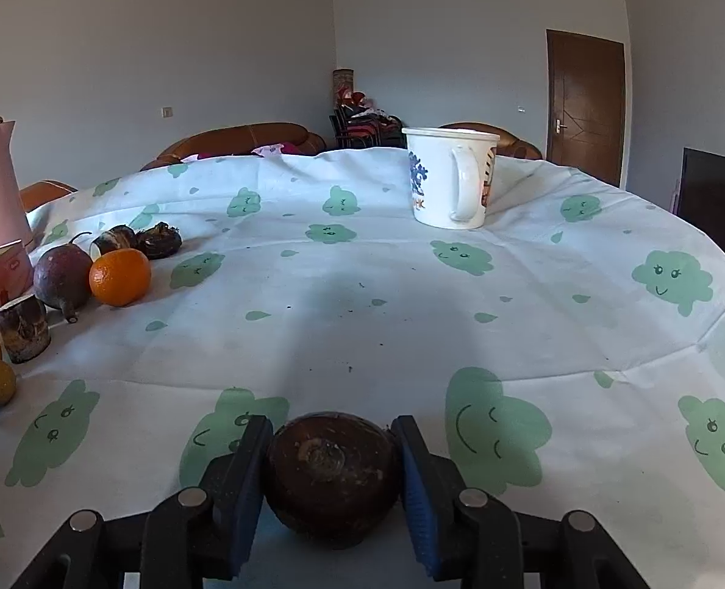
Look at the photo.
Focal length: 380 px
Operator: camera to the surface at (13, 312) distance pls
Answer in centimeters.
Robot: The depth is 15.5 cm.
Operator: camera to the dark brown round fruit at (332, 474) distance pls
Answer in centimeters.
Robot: The depth is 8.8 cm.
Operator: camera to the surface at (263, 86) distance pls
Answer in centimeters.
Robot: The depth is 332.0 cm.
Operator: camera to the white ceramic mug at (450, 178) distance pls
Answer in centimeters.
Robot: The depth is 32.8 cm.
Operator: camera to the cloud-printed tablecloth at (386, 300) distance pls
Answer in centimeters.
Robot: The depth is 22.2 cm.
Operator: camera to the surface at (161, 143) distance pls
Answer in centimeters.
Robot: The depth is 254.6 cm.
